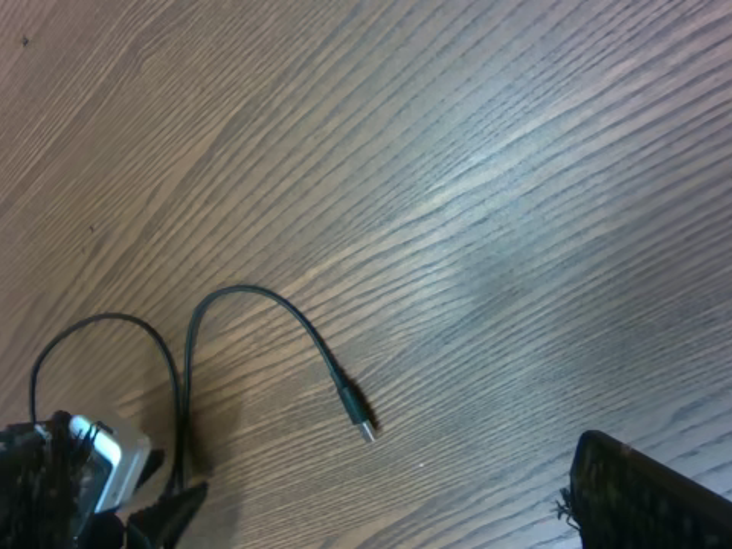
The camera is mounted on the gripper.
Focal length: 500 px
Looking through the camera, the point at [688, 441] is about 25.9 cm away.
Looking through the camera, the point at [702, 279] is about 25.0 cm away.
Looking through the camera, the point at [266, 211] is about 33.1 cm away.
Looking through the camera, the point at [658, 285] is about 25.7 cm away.
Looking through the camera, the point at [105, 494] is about 26.9 cm away.
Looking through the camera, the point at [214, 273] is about 35.2 cm away.
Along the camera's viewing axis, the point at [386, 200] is 30.2 cm out.
